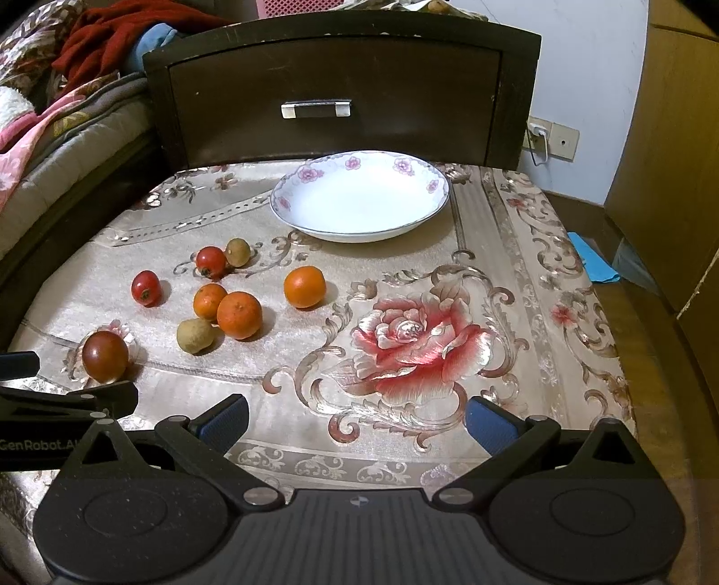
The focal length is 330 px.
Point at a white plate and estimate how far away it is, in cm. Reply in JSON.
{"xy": [363, 195], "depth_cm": 35.2}
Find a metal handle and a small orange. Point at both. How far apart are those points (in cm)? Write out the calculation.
Metal handle: at (313, 108), depth ≈ 35.5 cm
Small orange: at (305, 287), depth ≈ 24.3 cm
Difference across the image ≈ 23.9 cm
Depth difference = 35.5 − 24.3 = 11.2 cm
Straight-line distance = √(difference across the image² + depth difference²) = √(23.9² + 11.2²) = 26.4 cm
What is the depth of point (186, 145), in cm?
41.6
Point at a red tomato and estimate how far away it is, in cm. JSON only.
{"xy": [146, 289], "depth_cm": 25.0}
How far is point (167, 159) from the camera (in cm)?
43.4
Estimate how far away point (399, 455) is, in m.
0.178
